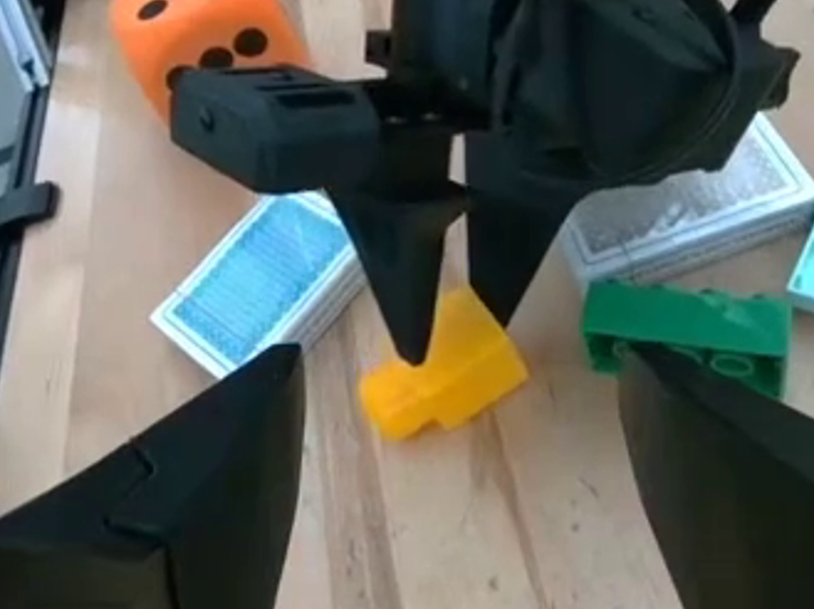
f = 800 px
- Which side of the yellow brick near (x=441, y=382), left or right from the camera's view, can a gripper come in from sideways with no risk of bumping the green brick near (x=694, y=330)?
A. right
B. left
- B
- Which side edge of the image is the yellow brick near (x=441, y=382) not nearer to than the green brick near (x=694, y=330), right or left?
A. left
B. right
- B
